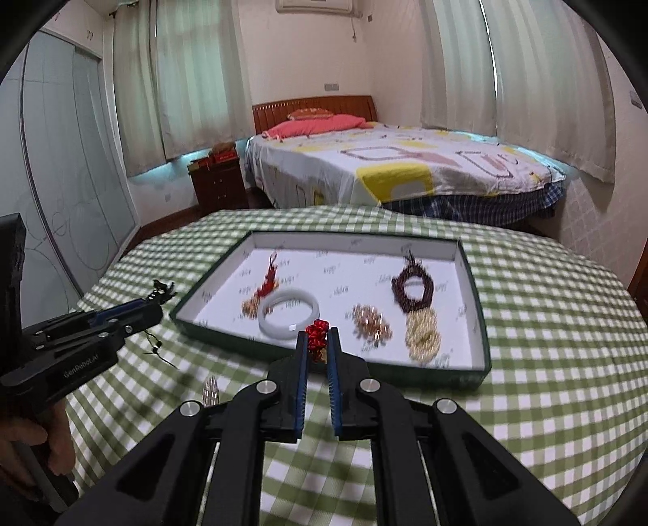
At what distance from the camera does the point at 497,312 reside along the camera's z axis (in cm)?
23.4

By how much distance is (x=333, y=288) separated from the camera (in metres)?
0.31

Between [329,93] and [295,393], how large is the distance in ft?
9.62

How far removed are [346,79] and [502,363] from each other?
3018mm

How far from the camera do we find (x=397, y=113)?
205.3 centimetres

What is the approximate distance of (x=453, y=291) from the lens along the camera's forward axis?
272 millimetres

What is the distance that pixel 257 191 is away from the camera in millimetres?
2328

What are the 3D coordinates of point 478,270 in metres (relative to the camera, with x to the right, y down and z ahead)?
(0.232, -0.010, 0.300)

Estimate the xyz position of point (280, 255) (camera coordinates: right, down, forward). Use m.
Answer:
(-0.056, -0.034, 0.389)

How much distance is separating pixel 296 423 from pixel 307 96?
2.85m

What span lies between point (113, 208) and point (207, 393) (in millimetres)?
2336

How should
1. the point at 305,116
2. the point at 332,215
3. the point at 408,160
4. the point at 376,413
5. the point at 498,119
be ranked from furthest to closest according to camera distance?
1. the point at 305,116
2. the point at 498,119
3. the point at 408,160
4. the point at 332,215
5. the point at 376,413

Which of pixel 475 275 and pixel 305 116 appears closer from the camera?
pixel 475 275

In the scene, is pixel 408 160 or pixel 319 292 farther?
pixel 408 160

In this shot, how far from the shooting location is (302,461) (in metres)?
0.15

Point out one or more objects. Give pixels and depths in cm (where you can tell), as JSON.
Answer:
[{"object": "red tassel charm", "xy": [269, 278], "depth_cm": 32.0}, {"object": "dark bead bracelet", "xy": [412, 286]}, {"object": "bed", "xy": [405, 170], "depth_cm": 54.5}, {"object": "white bangle", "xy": [288, 314]}, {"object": "red knot charm", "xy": [317, 336]}, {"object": "nightstand", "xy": [218, 186], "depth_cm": 197.9}]

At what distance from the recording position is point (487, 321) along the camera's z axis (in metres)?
0.23

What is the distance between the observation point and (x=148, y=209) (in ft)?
6.93
